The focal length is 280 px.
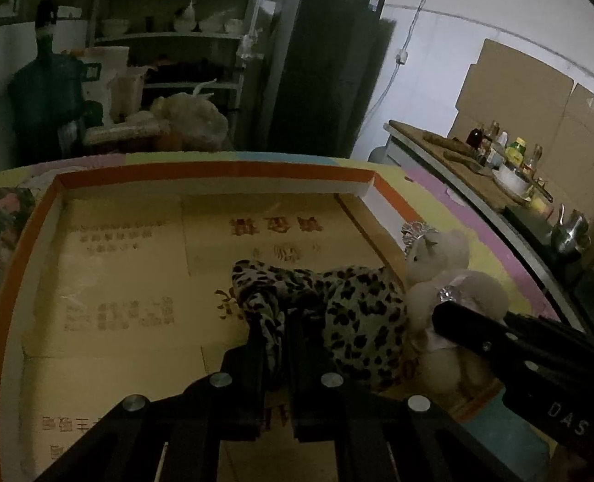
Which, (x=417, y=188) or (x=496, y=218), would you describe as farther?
(x=496, y=218)

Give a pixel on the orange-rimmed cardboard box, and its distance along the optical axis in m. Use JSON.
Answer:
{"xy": [207, 175], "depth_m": 0.221}

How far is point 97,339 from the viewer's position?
0.375 ft

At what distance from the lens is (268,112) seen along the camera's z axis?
1.706m

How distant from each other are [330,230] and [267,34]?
198.8 centimetres

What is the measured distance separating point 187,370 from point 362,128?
2.169 m

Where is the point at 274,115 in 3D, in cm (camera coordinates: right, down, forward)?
(-13.1, -80.4, 167.4)

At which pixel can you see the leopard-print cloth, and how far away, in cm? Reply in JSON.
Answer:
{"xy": [354, 312], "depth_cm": 12.7}

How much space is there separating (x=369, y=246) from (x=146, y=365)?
18.9cm

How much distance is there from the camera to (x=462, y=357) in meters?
0.131

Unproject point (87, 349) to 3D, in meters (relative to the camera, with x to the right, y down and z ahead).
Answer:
(-0.108, 0.056, 0.108)

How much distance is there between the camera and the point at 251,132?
197.6cm

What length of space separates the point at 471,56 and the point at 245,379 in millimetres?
1747

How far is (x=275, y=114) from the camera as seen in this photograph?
5.484ft

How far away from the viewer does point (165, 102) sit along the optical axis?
0.959m

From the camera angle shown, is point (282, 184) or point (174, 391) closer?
point (174, 391)

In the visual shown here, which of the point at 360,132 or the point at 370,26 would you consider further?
the point at 360,132

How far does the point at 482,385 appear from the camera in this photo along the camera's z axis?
4.70 inches

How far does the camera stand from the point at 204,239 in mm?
191
